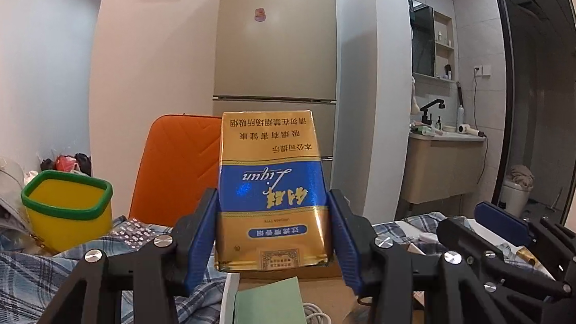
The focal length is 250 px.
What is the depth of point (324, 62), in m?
1.024
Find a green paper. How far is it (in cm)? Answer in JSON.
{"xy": [268, 314], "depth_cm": 18.5}
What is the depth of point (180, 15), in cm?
138.4
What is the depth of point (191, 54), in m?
1.428
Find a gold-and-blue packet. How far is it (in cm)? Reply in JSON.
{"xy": [272, 216], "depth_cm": 10.6}
